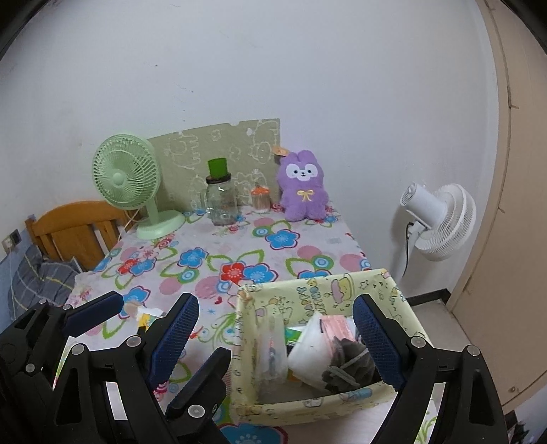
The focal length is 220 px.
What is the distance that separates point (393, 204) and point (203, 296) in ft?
2.45

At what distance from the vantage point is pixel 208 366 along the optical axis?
8.6cm

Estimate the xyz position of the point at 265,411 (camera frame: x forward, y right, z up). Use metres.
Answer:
(0.120, -0.006, -0.144)

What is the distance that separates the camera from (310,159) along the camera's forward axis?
2.110ft

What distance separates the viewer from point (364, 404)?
0.438 feet

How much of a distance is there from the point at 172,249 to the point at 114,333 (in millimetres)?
276

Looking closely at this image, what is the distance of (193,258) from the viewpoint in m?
0.48

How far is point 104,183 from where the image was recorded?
45.4 cm

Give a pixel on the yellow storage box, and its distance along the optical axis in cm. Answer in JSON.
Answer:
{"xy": [323, 409], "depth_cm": 12.2}

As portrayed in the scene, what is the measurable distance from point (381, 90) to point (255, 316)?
754 millimetres

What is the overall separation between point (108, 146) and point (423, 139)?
101.2cm

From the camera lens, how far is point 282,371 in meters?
0.18

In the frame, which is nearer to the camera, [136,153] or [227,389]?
[227,389]

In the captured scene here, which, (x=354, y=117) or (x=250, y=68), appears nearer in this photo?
(x=250, y=68)

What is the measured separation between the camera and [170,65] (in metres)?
0.52

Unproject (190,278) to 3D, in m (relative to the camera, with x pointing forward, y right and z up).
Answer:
(0.422, -0.174, -0.115)

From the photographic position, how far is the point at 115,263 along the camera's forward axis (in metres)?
0.48

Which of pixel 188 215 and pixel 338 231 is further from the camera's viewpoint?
pixel 188 215
